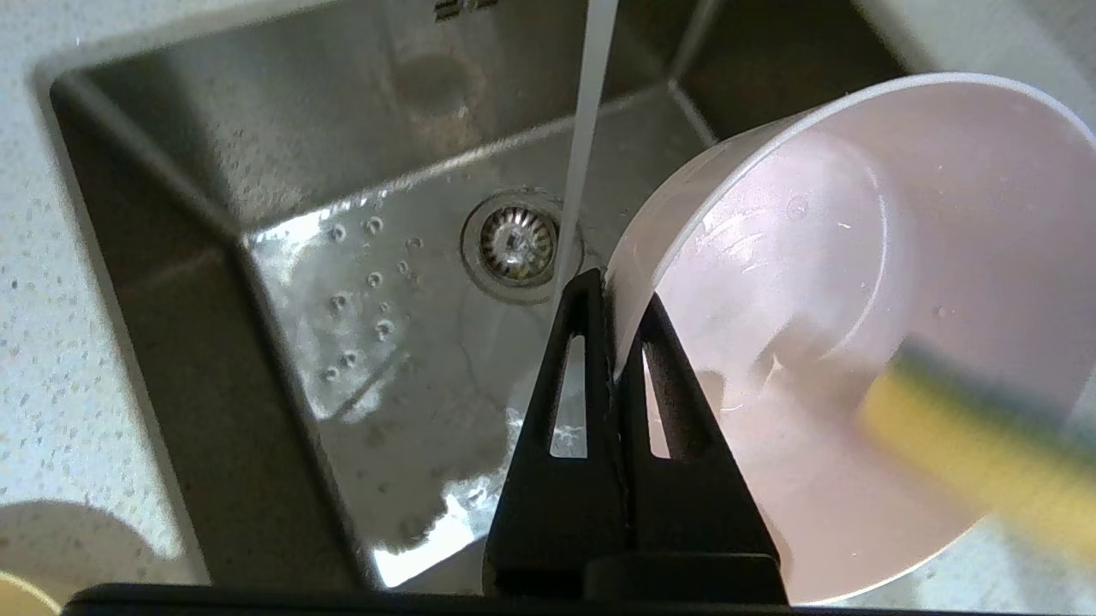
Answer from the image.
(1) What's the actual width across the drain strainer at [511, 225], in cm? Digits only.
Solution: 9.3
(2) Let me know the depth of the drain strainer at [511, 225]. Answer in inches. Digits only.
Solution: 21.5
